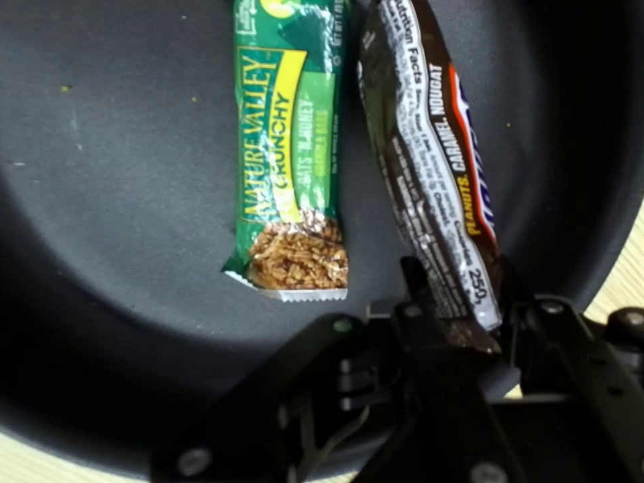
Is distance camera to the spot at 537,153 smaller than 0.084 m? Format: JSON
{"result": false}

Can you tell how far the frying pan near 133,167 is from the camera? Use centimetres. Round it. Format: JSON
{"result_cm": 22}

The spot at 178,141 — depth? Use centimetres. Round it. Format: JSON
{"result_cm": 21}

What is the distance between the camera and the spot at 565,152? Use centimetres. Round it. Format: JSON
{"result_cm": 20}

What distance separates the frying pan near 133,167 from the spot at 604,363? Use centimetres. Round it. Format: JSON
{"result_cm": 19}

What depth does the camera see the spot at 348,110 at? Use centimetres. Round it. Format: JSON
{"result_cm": 21}

